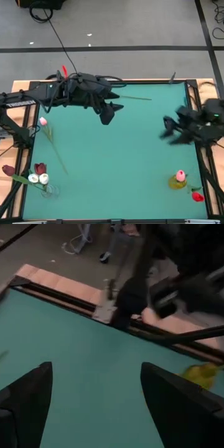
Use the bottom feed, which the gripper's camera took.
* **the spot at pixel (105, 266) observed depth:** 258.8 centimeters.
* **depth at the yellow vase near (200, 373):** 49.3 centimeters.
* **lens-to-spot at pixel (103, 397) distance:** 48.2 centimeters.
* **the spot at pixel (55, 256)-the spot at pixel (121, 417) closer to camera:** The spot at pixel (121, 417).
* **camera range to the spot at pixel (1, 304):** 55.8 centimeters.
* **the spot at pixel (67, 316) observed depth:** 60.6 centimeters.
